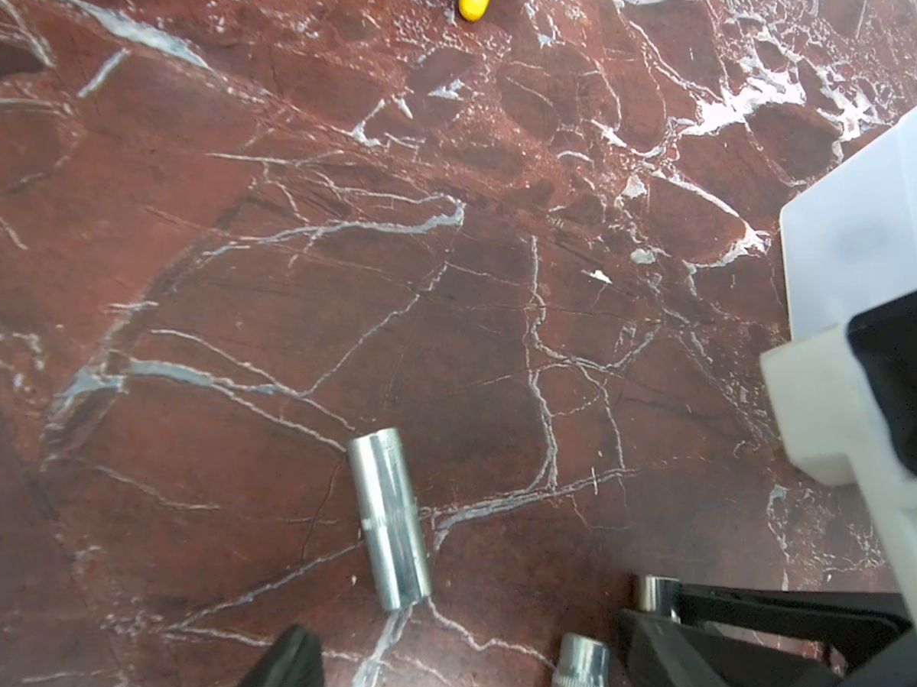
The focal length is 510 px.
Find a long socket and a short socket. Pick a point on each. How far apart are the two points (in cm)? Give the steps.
Long socket: pixel (388, 520), depth ≈ 15.0 cm
Short socket: pixel (578, 682), depth ≈ 16.2 cm
Offset in the image plane ≈ 7.8 cm
Depth offset = 16.2 - 15.0 = 1.2 cm
Total distance = √(offset in the image plane² + depth offset²) = √(7.8² + 1.2²) = 7.9 cm
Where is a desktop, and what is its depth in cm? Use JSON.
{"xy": [139, 253], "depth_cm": 15.4}
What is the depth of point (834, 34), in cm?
33.3
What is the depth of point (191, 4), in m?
0.177
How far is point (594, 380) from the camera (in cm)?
20.6
